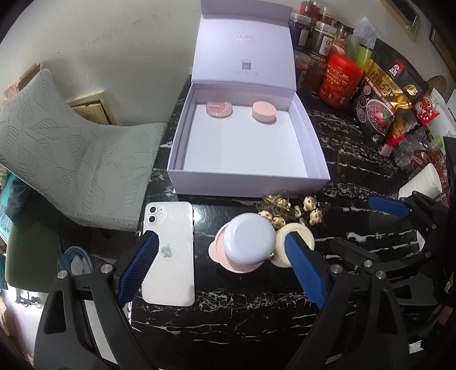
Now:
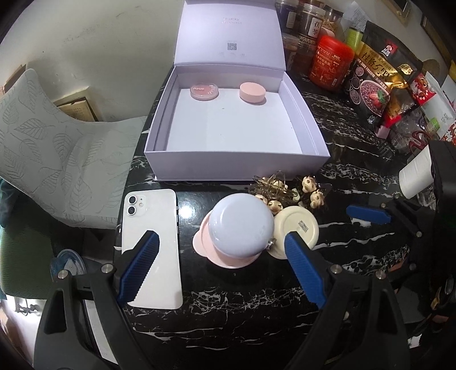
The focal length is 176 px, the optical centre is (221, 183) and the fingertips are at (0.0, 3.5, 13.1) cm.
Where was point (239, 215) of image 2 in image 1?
[248, 230]
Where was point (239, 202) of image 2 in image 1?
[249, 221]
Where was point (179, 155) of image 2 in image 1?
[197, 174]
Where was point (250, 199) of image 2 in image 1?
[257, 219]
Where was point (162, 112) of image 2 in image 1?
[181, 129]
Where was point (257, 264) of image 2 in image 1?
[260, 271]
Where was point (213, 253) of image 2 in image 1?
[225, 259]
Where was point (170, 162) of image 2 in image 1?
[188, 180]
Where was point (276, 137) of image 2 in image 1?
[283, 158]
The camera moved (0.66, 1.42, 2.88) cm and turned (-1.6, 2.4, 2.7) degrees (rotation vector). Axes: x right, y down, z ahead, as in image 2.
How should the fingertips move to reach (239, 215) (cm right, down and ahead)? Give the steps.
In image 1: (248, 230)
Lens distortion: small
Without the rotation = (248, 230) rotated by (1.6, -2.4, -2.7) degrees = (242, 223)
Disparity in y = 223 - 215 = 8 px, too small to triangulate
Estimated depth ≈ 11.8 cm
Right of the camera = (x - centre x) * depth / focal length = (239 - 221) * 11.8 / 176 = 1.2 cm
Down from the camera = (y - centre y) * depth / focal length = (215 - 183) * 11.8 / 176 = 2.1 cm
From the fingertips = (right, down, depth) - fingertips = (1.2, 2.1, 11.8) - (0.0, 3.5, 13.1) = (1.2, -1.4, -1.3) cm
Between the fingers? maybe
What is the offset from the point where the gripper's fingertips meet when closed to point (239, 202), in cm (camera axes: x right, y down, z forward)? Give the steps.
In image 1: (249, 221)
Lens distortion: too large to triangulate
Estimated depth ≈ 12.3 cm
Right of the camera = (x - centre x) * depth / focal length = (239 - 221) * 12.3 / 176 = 1.3 cm
Down from the camera = (y - centre y) * depth / focal length = (202 - 183) * 12.3 / 176 = 1.3 cm
From the fingertips = (right, down, depth) - fingertips = (1.3, 1.3, 12.3) - (0.0, 3.5, 13.1) = (1.3, -2.2, -0.8) cm
Between the fingers? no
